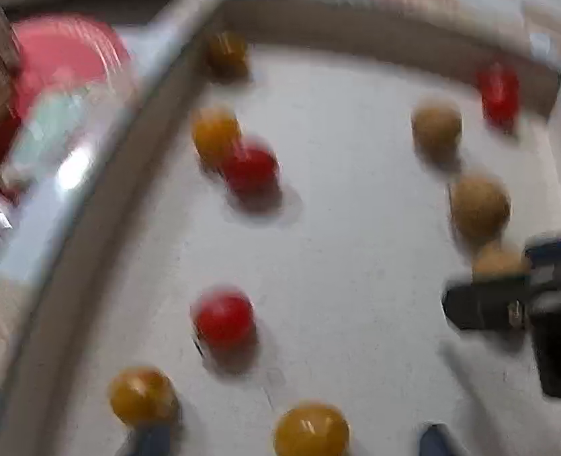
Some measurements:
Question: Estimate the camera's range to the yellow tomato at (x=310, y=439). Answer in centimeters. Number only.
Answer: 11

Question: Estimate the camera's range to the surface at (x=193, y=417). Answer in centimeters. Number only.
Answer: 13

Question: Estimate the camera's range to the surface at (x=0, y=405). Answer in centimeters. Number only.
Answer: 10

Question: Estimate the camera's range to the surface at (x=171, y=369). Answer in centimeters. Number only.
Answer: 14

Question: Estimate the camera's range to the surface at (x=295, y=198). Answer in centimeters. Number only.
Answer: 17

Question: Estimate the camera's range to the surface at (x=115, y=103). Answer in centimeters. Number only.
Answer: 22

